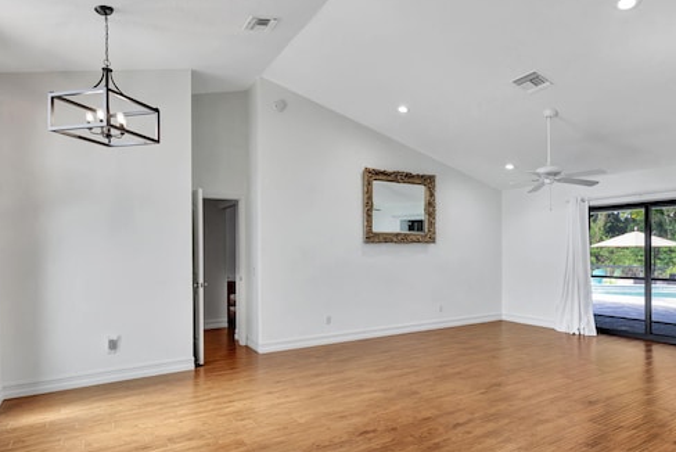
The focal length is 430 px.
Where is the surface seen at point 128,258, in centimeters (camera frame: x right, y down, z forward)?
(-224, 36, 485)

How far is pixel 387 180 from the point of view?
7.01 m

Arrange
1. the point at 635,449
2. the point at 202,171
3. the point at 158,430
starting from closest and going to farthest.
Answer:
the point at 635,449 < the point at 158,430 < the point at 202,171

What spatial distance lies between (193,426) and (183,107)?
3442 millimetres

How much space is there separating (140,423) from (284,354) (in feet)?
7.76

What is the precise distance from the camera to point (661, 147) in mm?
5351

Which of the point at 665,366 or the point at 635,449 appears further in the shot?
the point at 665,366

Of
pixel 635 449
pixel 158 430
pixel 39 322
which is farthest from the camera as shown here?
pixel 39 322

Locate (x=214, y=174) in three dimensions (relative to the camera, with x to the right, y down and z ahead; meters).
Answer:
(-1.72, -0.72, 6.29)

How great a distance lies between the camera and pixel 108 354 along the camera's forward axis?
476 centimetres

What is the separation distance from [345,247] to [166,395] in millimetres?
3200

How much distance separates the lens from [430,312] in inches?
289

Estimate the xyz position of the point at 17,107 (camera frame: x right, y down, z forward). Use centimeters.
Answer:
(-306, -113, 450)

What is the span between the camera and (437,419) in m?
3.48

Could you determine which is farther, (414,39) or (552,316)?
(552,316)

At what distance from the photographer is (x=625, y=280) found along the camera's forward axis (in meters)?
6.72

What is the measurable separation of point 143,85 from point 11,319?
2.72m

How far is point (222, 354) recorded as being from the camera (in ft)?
19.4

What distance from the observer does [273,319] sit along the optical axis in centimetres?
600

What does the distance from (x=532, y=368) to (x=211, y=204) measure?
5.82 metres

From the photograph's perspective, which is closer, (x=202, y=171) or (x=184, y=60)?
(x=184, y=60)

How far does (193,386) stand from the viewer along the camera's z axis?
15.0 ft

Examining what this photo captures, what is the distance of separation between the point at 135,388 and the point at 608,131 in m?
6.22
